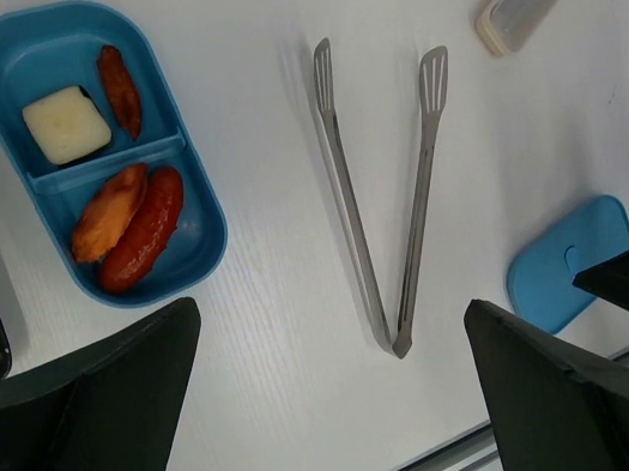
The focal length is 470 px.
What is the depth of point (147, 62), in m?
0.307
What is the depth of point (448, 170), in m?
0.444
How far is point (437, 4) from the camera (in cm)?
42.8
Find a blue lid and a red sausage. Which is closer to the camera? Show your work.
Blue lid: at (594, 234), depth ≈ 52.1 cm
Red sausage: at (131, 259), depth ≈ 31.2 cm
Compare the depths: 31.2 < 52.1
Closer: red sausage
